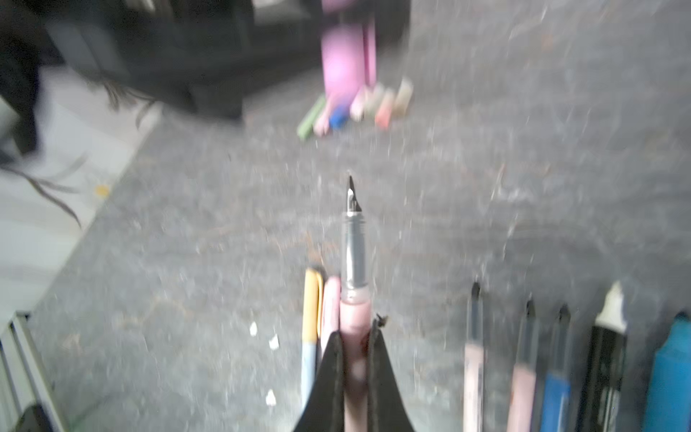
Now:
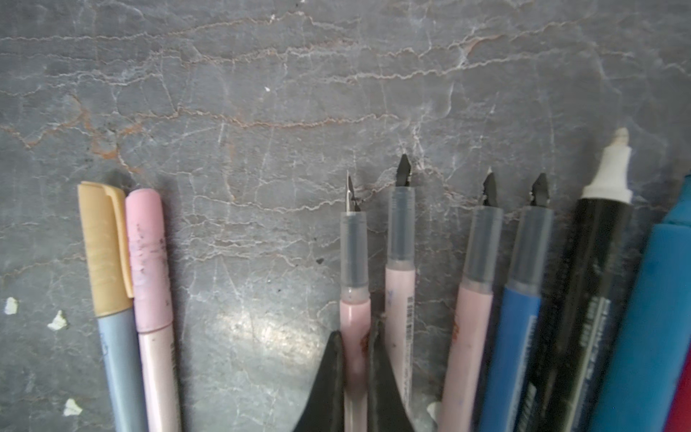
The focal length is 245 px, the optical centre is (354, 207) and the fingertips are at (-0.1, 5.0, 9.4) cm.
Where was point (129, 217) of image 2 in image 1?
[326, 292]
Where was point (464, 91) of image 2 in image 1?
[512, 248]
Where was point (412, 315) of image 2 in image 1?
[482, 381]
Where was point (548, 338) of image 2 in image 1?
[579, 416]
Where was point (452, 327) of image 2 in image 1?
[510, 395]
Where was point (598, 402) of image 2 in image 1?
out of view
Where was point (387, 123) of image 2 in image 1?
[466, 260]
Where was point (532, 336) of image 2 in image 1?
[565, 409]
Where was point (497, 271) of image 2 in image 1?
[538, 362]
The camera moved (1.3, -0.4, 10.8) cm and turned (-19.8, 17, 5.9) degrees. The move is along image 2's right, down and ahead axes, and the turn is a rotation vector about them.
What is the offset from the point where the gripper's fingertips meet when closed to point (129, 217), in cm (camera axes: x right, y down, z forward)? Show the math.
Same point in image 1: (326, 292)
Lens distortion: small
Corrected for the turn = (326, 292) rotated by (19.8, -17, -5.9) degrees = (256, 213)
Parallax in x = 256 − 129 = 127 px
Pixels from centre = 256 − 354 = -98 px
Depth = (focal length × move right − pixels from centre × move ahead) / parallax = (245 × 1.3 − (-98) × 10.8) / 127 = (318.5 − (-1058.4)) / 127 = 1376.9 / 127 = 10.8 cm
Right of the camera = (x − centre x) × depth / focal length = (129 − 354) × 10.8 / 245 = -9.9 cm
Down from the camera = (y − centre y) × depth / focal length = (217 − 207) × 10.8 / 245 = 0.4 cm
Offset = (right, down, depth) − fingertips = (-9.9, 0.4, 10.8) − (-0.1, 5.0, 9.4) = (-9.8, -4.6, 1.4) cm
Is that point where the fingertips would close? no
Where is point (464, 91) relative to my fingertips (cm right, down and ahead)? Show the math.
Same point in image 1: (512, 248)
Lens distortion: small, but non-square pixels can throw off triangulation
Depth ≈ 10.4 cm
Right of the camera ≈ 4.6 cm
Down from the camera ≈ -4.6 cm
Offset = (right, down, depth) − fingertips = (4.6, -4.6, 10.4) − (-0.1, 5.0, 9.4) = (4.7, -9.6, 1.0) cm
Is that point where the fingertips would close? no
